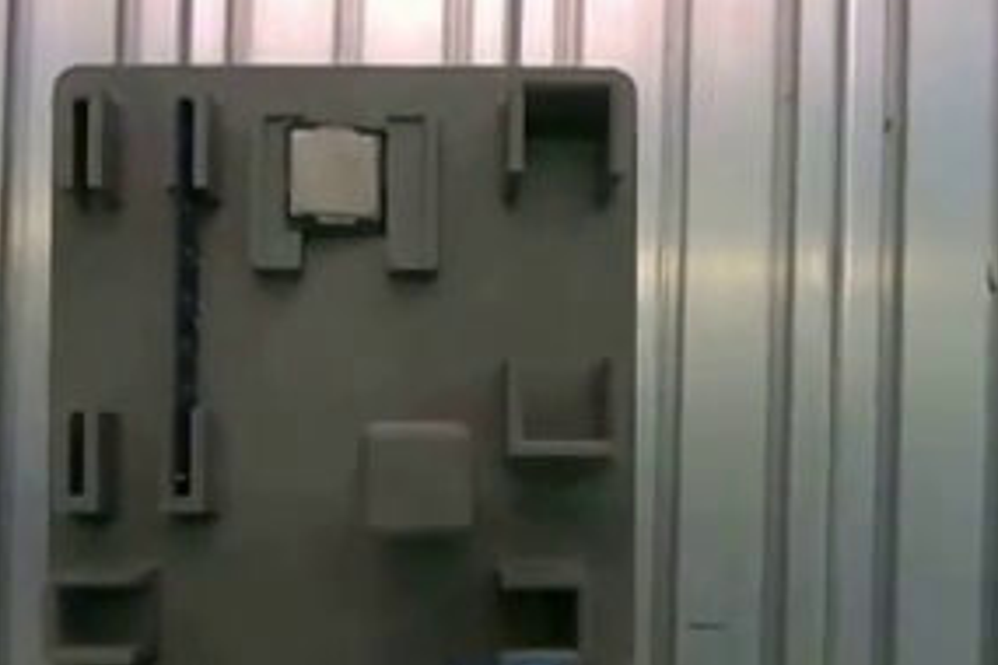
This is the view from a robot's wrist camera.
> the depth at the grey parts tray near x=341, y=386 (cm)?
about 49 cm
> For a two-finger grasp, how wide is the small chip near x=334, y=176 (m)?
about 0.03 m
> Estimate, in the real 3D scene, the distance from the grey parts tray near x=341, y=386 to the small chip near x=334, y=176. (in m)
about 0.07 m
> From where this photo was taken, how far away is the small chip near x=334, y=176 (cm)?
about 48 cm
